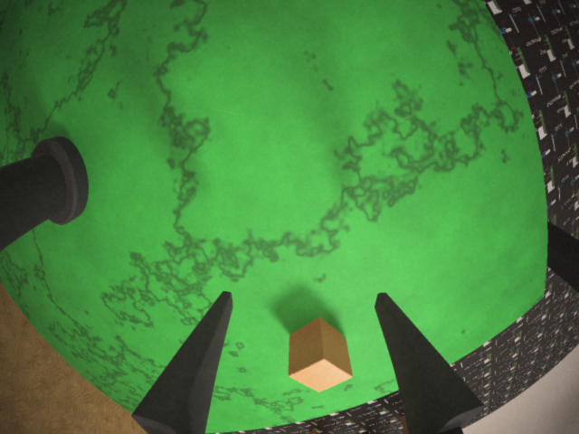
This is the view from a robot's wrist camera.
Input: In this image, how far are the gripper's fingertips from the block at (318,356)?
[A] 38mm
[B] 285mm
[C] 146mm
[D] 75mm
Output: D
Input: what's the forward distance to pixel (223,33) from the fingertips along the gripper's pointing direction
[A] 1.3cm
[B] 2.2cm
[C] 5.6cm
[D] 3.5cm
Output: C
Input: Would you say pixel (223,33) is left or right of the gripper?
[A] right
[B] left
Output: B
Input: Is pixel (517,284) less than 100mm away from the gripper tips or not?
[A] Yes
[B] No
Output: B
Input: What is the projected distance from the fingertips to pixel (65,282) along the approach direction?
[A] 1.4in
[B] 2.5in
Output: B
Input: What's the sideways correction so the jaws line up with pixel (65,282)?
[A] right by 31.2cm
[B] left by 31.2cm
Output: B
